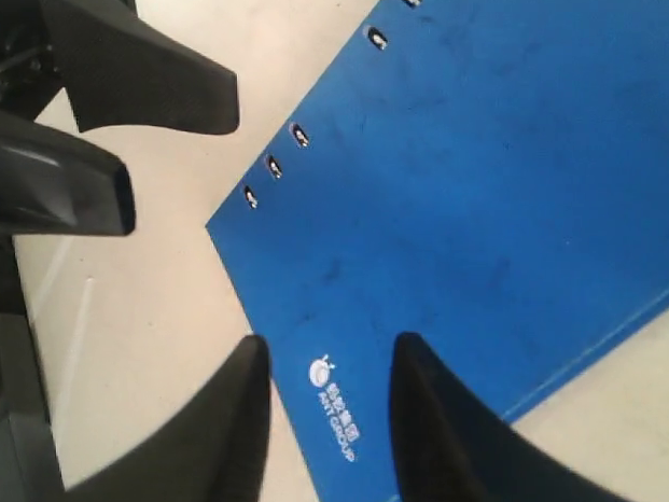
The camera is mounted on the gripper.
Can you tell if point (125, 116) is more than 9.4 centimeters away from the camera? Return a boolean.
True

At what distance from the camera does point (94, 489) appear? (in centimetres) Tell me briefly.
Point (94, 489) is at a depth of 6.3 centimeters.

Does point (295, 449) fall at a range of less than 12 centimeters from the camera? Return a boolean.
False

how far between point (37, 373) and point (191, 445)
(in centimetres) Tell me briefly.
Point (191, 445) lies at a distance from point (37, 373) of about 40.2 centimeters.

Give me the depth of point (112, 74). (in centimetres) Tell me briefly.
Relative to the camera, point (112, 74) sits at a depth of 17.7 centimeters.

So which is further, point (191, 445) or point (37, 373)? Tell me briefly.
Of point (191, 445) and point (37, 373), the one sitting further away is point (37, 373).

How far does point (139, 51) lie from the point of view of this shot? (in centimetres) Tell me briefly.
The camera sees point (139, 51) at a depth of 17.0 centimeters.

